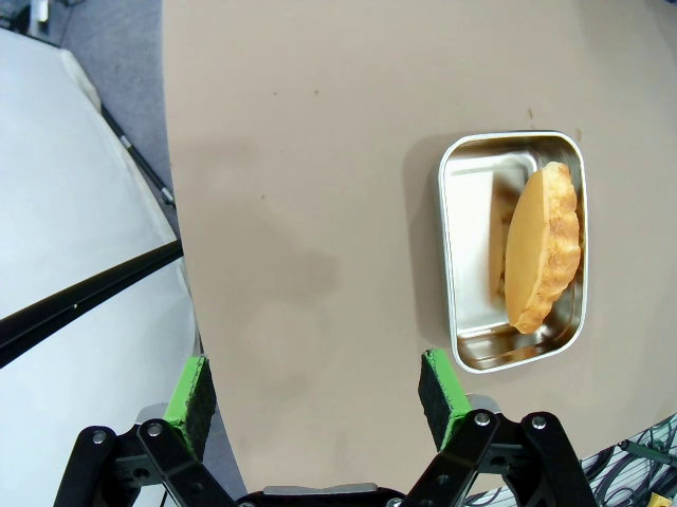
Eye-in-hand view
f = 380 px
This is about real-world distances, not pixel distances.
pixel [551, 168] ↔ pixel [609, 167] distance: 5 inches
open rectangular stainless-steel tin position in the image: [513, 250]
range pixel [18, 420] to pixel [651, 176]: 38 inches
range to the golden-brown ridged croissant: 10 inches
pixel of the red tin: no red tin in view
